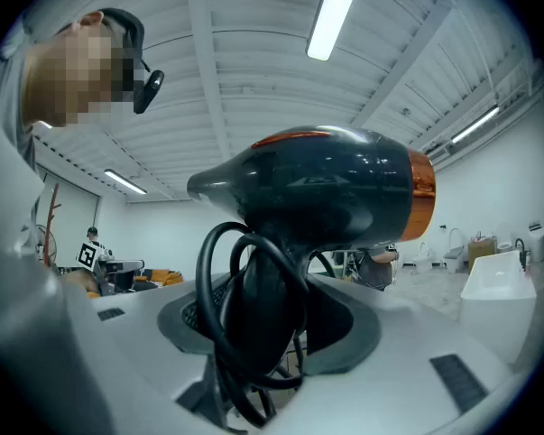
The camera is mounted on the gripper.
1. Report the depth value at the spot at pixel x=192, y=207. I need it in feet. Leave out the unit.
11.7
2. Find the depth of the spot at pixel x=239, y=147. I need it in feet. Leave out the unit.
6.6
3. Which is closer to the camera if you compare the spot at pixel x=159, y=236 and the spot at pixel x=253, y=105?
spot at pixel x=253, y=105
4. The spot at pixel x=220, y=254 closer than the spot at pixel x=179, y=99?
No
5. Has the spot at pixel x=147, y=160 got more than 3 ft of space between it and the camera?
Yes
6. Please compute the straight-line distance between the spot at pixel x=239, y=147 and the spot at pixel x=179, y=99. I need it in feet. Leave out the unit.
3.7
